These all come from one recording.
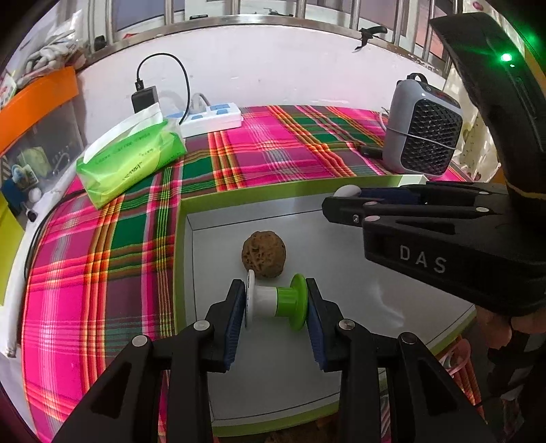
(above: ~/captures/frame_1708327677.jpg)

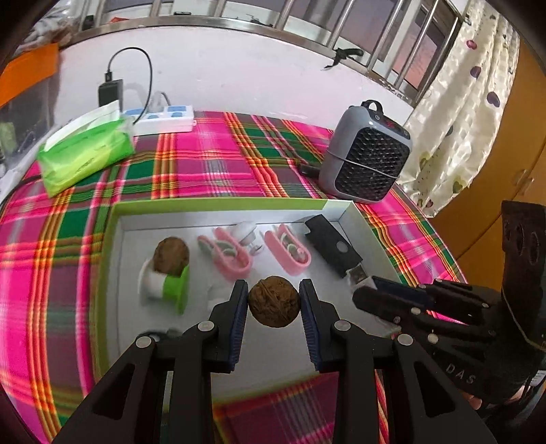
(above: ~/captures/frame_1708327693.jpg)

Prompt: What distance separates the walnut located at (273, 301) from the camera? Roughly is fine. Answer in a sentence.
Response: Looking through the camera, the walnut located at (273, 301) is about 11 centimeters away.

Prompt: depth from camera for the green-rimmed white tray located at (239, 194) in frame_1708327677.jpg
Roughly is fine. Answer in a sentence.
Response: The range from the camera to the green-rimmed white tray located at (239, 194) in frame_1708327677.jpg is 15 centimeters.

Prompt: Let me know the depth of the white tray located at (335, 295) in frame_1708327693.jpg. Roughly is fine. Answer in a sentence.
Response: The white tray located at (335, 295) in frame_1708327693.jpg lies at roughly 18 centimeters from the camera.

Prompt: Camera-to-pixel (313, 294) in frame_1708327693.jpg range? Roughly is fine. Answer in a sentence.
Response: Relative to the camera, pixel (313, 294) in frame_1708327693.jpg sits at a depth of 10 centimeters.

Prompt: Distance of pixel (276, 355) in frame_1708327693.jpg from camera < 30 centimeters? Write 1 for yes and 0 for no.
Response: 1

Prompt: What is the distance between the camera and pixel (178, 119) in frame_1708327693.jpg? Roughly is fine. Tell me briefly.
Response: The depth of pixel (178, 119) in frame_1708327693.jpg is 28 centimeters.

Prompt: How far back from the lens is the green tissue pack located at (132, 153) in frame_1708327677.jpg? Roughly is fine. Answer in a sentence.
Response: The depth at the green tissue pack located at (132, 153) in frame_1708327677.jpg is 19 centimeters.

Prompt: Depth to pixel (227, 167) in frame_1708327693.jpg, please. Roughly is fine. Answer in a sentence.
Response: The distance from the camera to pixel (227, 167) in frame_1708327693.jpg is 26 centimeters.

